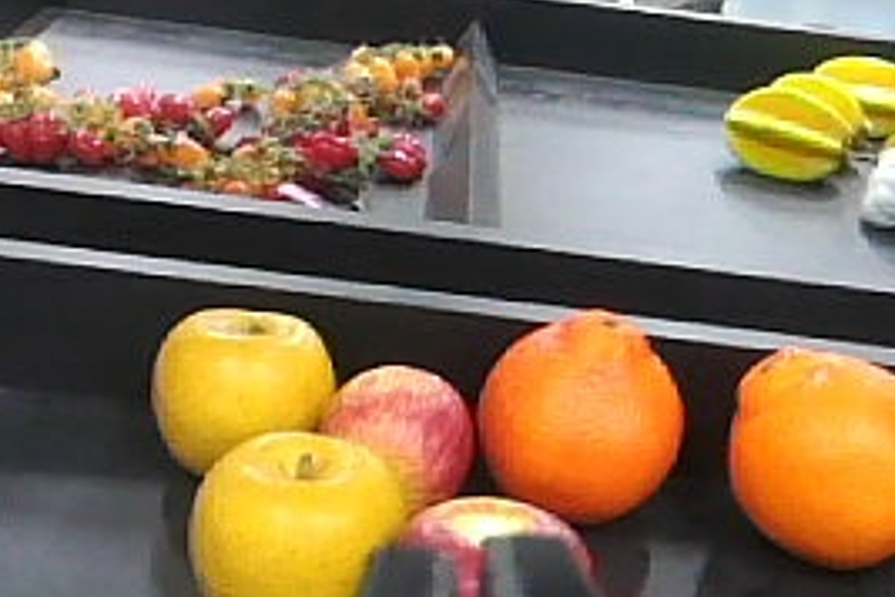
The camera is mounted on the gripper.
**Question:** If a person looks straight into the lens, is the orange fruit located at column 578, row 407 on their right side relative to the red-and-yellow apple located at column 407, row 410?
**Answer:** no

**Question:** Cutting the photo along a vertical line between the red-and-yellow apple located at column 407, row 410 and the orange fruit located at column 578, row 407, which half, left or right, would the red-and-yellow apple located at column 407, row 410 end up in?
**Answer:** left

